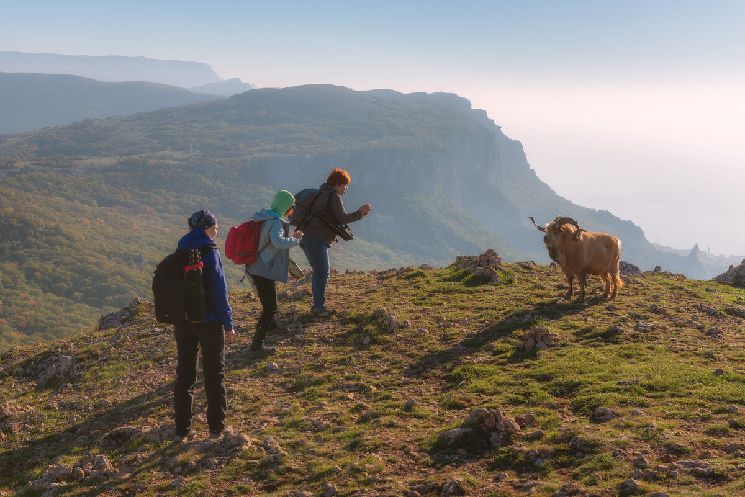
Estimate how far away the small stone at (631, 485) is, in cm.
392.8
